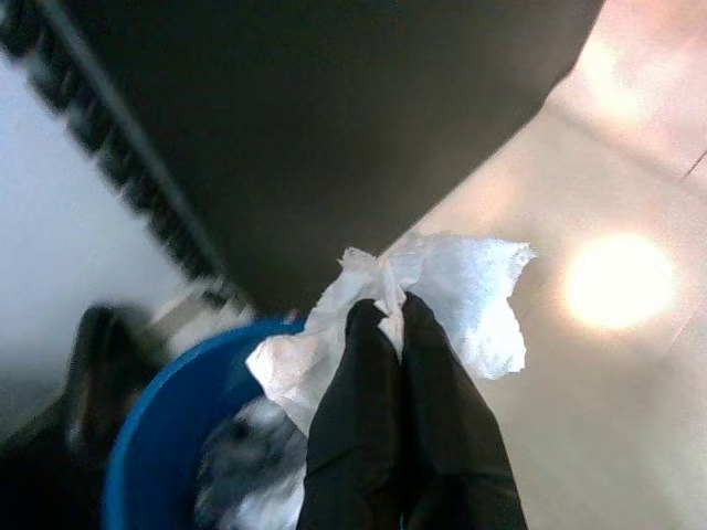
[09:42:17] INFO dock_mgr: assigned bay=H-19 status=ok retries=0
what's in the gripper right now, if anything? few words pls a crumpled white tissue
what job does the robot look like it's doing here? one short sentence It looks like it's throwing a used tissue into a bin.
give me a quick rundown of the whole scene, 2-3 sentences Two black gripper fingers hold a crumpled white tissue next to a round blue bin with crumpled grey and white stuff inside. A large dark panel fills the top of the view, and a shiny light-coloured tiled floor with a bright light reflection is on the right. The left side is blurry, with a pale surface and some dark shapes.
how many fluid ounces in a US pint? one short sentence A US pint is 16 US fluid ounces.
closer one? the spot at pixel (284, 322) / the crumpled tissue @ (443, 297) The crumpled tissue @ (443, 297)
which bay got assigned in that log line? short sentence The assigned bay is H-19.
